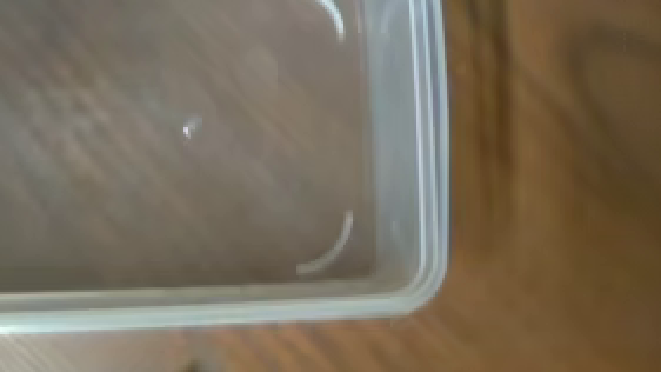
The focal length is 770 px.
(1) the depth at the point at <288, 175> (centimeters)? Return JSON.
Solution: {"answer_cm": 37.1}
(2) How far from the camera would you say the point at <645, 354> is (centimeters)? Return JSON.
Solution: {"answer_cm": 37.5}
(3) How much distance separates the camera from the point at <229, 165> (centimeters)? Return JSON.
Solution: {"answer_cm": 36.9}
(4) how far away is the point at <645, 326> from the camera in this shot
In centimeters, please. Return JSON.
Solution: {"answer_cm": 37.7}
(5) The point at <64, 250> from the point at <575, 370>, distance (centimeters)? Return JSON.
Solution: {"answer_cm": 25.0}
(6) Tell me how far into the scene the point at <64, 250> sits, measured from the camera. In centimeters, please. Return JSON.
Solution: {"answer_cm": 35.6}
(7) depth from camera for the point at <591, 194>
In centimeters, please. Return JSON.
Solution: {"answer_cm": 38.4}
